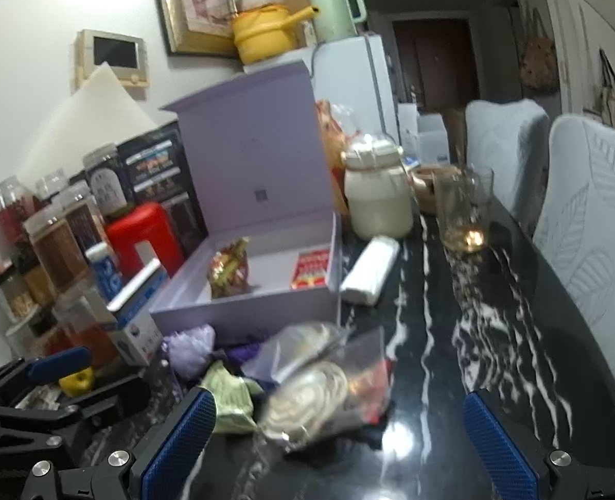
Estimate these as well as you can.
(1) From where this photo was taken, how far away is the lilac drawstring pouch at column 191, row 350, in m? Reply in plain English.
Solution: I'd say 0.301 m.
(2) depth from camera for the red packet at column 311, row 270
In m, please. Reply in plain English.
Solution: 0.423 m, roughly.
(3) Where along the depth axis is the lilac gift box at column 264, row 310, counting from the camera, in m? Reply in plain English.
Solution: About 0.320 m.
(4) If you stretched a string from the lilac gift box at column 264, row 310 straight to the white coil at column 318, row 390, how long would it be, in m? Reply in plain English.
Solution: Around 0.133 m.
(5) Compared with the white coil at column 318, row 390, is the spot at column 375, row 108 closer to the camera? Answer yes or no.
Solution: no
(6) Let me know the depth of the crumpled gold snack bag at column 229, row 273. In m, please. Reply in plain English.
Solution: The depth is 0.391 m.
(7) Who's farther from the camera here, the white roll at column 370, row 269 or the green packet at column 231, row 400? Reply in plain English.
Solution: The white roll is the more distant one.
